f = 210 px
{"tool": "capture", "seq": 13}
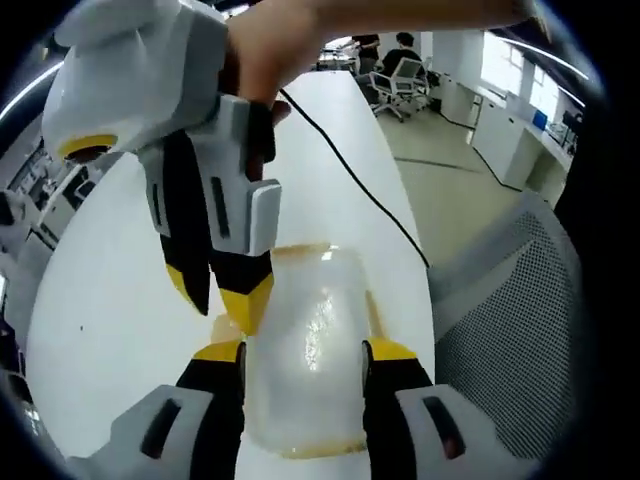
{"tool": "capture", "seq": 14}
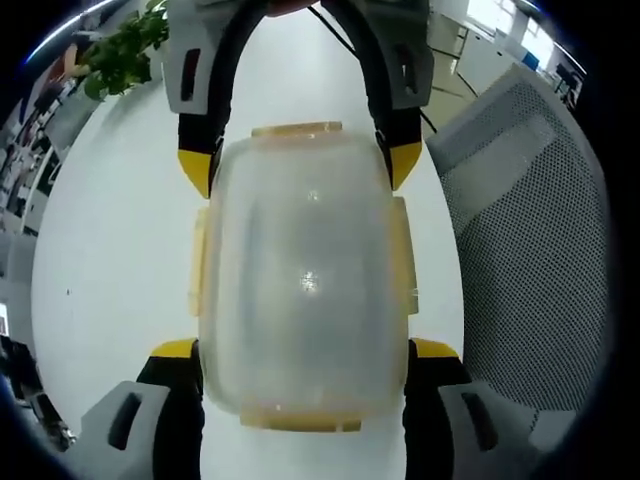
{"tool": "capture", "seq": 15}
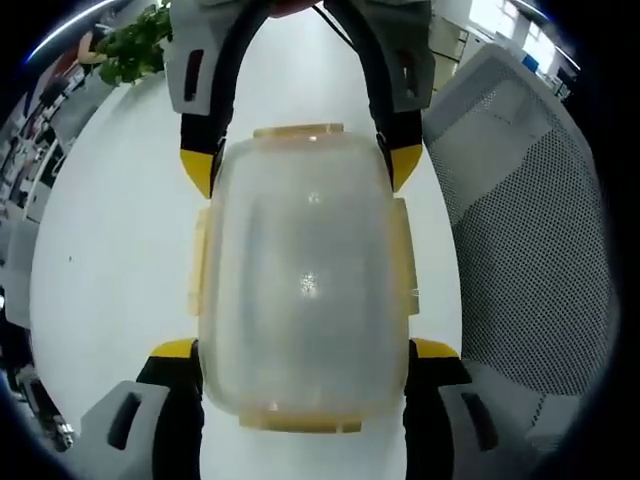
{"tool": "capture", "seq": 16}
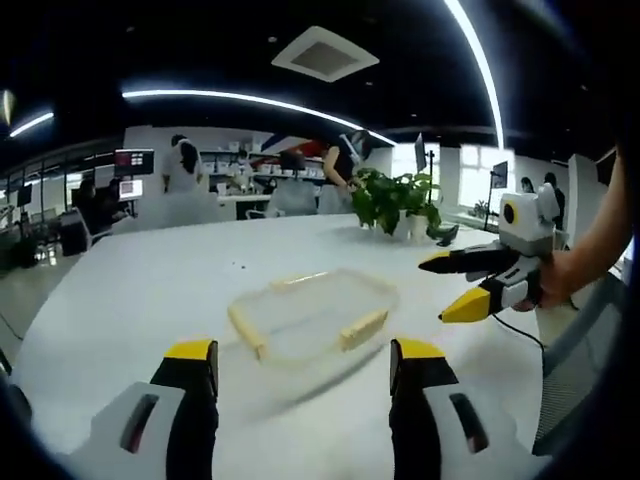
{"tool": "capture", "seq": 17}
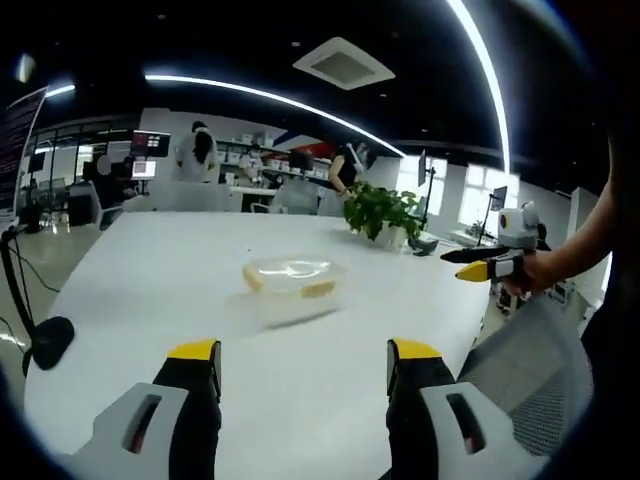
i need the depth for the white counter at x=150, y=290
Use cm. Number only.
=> 30.1
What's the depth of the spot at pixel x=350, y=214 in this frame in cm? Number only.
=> 87.7
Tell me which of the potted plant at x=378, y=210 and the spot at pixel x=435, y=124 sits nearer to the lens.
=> potted plant at x=378, y=210
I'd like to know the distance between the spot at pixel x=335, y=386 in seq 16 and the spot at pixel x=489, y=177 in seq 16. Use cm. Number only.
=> 601.2
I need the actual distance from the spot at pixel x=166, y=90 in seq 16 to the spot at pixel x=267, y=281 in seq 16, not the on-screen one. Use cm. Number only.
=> 388.0
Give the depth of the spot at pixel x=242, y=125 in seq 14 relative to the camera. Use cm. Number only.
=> 22.8
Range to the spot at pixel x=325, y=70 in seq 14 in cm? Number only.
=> 26.3
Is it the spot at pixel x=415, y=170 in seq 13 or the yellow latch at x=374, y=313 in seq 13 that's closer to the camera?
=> yellow latch at x=374, y=313 in seq 13
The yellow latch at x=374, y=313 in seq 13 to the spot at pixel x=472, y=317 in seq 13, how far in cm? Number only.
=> 12.7
